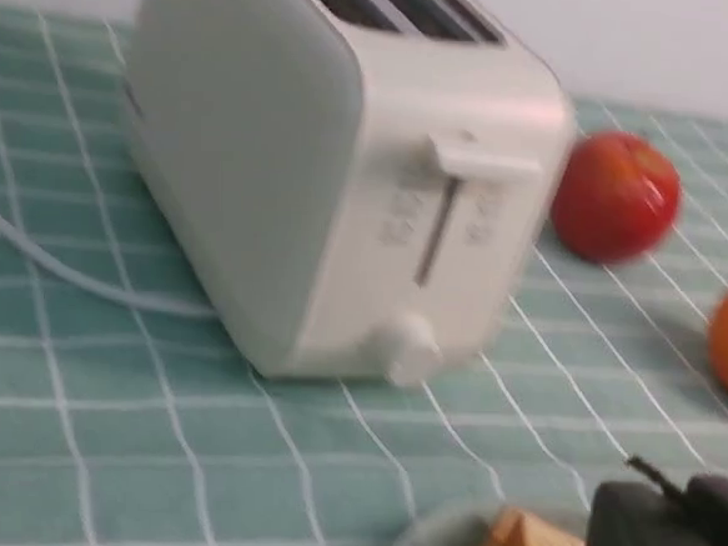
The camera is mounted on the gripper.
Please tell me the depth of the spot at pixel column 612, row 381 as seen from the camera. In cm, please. 62.8 centimeters or so.
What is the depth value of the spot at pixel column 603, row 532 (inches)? About 4.5 inches from the camera.
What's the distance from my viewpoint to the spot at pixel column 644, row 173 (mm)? Close to 677 millimeters.
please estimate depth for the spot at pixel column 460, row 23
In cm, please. It's roughly 50.4 centimeters from the lens.
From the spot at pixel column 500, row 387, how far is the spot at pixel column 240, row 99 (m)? I'd say 0.206 meters.
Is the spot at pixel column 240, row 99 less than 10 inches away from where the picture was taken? no
